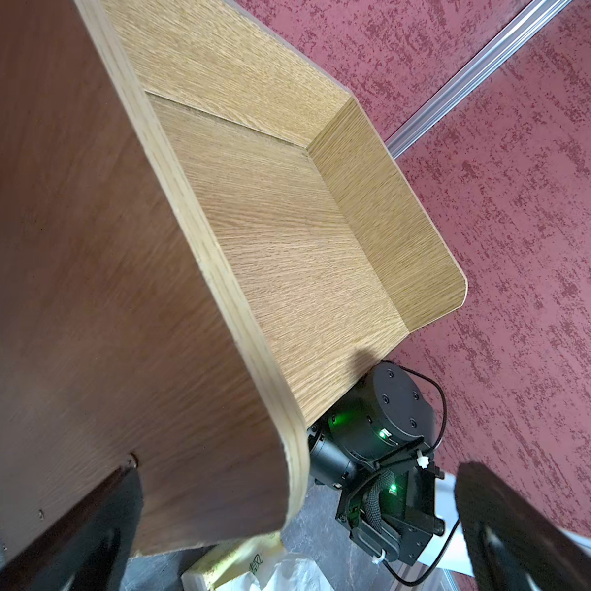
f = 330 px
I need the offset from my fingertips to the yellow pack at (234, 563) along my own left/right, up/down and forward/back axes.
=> It needs 78 mm to the left, 357 mm down and 152 mm forward.
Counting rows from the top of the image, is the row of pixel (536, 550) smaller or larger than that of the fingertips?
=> The row number is larger for pixel (536, 550).
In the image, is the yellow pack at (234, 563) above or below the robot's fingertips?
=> The yellow pack at (234, 563) appears below the robot's fingertips in the image.
